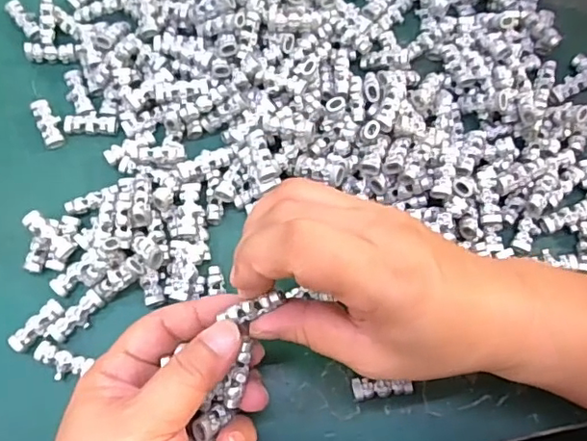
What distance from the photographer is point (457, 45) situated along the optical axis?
13.43 inches

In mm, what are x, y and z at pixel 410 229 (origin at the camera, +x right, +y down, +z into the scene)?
(44, 3, 208)

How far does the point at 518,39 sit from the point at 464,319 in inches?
8.60

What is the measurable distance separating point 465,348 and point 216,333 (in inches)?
3.92

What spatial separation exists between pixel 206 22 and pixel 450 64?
15.0cm

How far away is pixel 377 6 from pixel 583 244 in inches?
7.45

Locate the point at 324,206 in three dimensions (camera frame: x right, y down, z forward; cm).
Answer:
(1.2, -0.5, 21.8)

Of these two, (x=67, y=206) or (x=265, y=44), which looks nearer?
(x=67, y=206)

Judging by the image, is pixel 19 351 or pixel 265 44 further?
pixel 265 44

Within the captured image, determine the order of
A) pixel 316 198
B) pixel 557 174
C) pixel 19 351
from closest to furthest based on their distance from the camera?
1. pixel 316 198
2. pixel 19 351
3. pixel 557 174

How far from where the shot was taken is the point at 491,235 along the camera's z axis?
307 mm

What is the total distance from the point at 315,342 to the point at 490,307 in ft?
0.235

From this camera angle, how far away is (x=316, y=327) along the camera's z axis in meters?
0.230

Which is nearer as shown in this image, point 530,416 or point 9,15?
point 530,416

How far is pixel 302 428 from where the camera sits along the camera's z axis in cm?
28.0

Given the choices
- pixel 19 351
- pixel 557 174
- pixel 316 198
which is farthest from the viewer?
pixel 557 174

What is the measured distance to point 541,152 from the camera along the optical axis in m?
0.326

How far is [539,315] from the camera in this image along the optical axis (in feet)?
0.745

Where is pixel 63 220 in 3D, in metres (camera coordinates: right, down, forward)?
(-0.126, 0.000, 0.302)

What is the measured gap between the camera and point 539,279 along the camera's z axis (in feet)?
0.780

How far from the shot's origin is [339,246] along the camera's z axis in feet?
0.626

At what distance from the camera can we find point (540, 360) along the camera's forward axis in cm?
22.3
